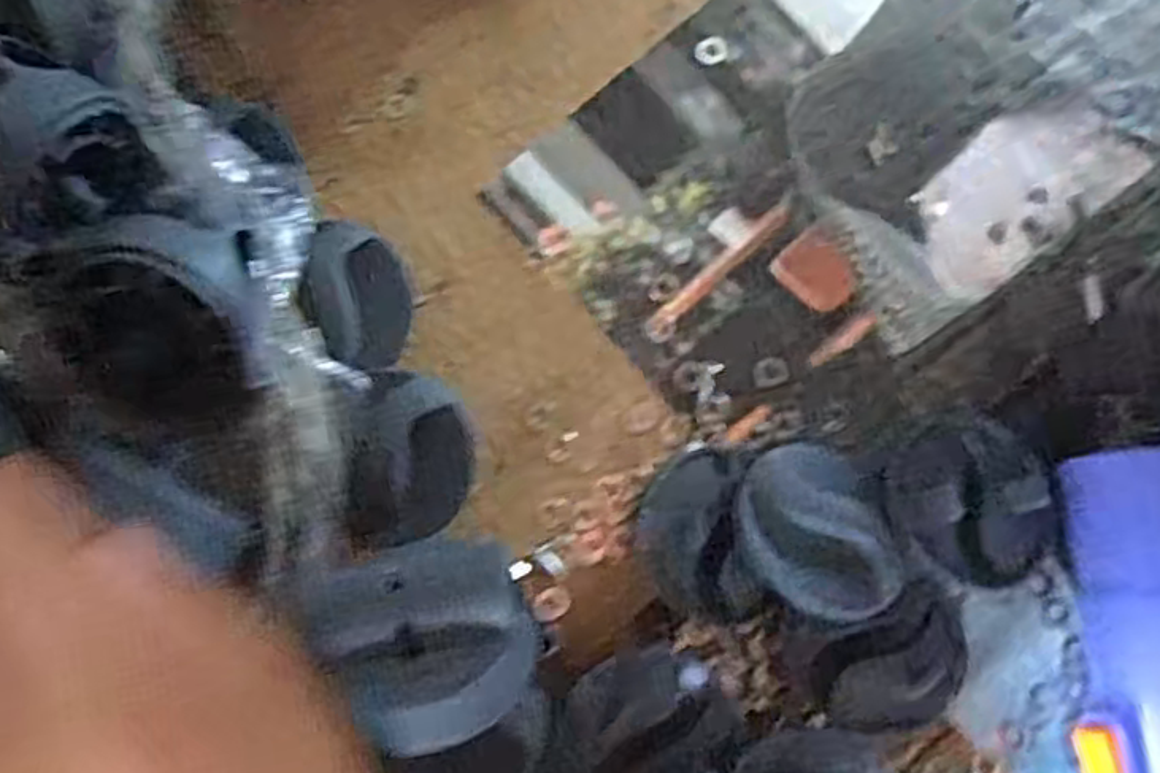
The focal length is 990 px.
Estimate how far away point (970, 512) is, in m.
0.309
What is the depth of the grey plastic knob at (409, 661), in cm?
29.8
